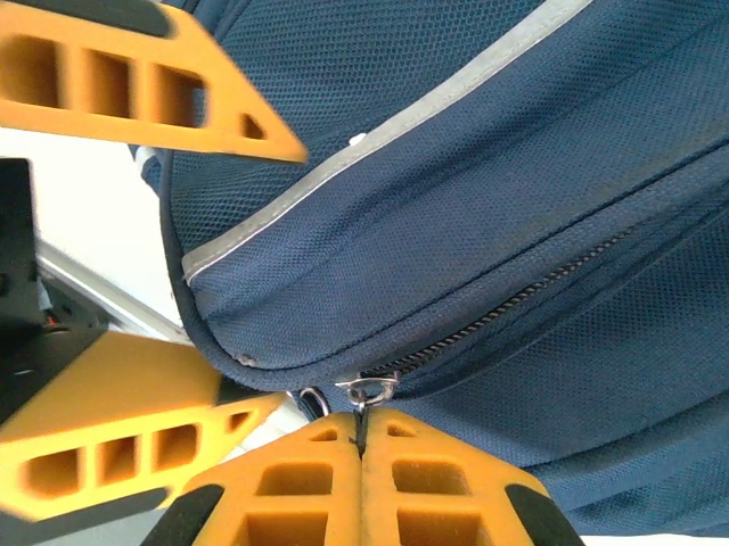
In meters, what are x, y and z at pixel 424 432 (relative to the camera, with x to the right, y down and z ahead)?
(0.010, 0.029, 0.079)

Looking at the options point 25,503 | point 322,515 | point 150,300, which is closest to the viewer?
point 322,515

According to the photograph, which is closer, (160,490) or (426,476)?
(426,476)

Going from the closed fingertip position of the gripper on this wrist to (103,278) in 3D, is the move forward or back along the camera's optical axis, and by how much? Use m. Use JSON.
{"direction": "forward", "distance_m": 0.290}

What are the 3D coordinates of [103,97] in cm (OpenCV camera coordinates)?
(-4.2, -2.8, 7.0)

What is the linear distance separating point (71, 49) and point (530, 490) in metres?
0.09

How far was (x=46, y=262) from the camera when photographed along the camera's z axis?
0.41 m

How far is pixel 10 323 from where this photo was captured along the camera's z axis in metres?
0.11

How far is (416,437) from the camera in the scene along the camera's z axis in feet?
0.26

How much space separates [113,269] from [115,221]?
0.139 feet

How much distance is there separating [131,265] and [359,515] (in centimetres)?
36.3

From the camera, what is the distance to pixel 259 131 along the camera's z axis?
8.6 centimetres

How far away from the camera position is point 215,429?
11.0 cm

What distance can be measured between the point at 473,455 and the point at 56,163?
0.44 m

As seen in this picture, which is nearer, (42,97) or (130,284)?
(42,97)

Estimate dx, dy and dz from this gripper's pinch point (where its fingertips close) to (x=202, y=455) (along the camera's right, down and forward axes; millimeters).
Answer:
(-41, 9, 14)

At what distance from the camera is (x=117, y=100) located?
7.3 cm

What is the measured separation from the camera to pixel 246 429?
0.12 m

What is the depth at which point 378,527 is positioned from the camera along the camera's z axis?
5.4 centimetres

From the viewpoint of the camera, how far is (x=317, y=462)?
71mm

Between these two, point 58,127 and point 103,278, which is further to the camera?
point 103,278

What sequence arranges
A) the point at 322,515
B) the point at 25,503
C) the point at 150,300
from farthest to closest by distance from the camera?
the point at 150,300
the point at 25,503
the point at 322,515

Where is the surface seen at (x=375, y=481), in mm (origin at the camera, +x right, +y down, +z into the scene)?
(1, 30, 64)

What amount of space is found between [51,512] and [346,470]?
66 mm

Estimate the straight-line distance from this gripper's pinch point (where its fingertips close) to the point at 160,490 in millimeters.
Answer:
51
